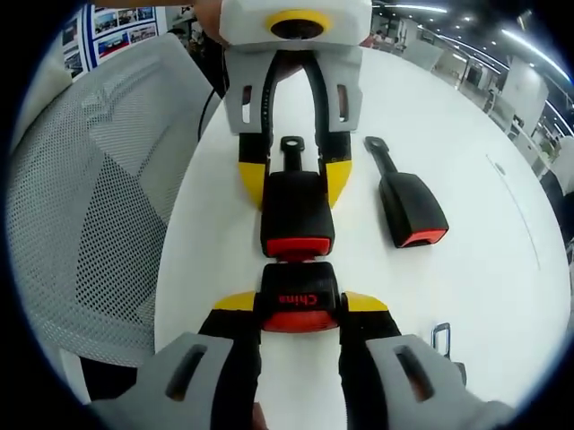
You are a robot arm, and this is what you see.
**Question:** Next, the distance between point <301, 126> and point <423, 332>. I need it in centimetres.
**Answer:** 28.3cm.

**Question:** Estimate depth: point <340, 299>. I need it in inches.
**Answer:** 4.2in.

